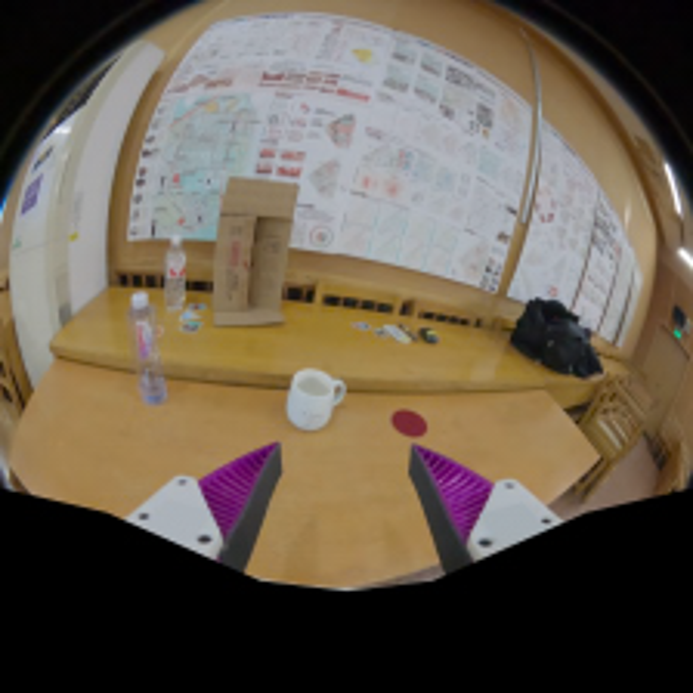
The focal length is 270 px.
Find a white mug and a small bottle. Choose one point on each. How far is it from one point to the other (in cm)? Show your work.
White mug: pixel (314, 397), depth ≈ 47.2 cm
Small bottle: pixel (177, 286), depth ≈ 67.5 cm
Gap in the image plane ≈ 51.8 cm
Depth gap = 67.5 - 47.2 = 20.3 cm
Total distance = √(gap in the image plane² + depth gap²) = √(51.8² + 20.3²) = 55.6 cm
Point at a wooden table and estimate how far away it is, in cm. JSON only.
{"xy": [187, 434], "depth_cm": 42.3}
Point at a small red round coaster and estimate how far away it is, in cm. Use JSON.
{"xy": [409, 422], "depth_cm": 61.4}
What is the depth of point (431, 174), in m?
0.853
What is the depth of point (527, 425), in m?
0.694
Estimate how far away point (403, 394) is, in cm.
70.3
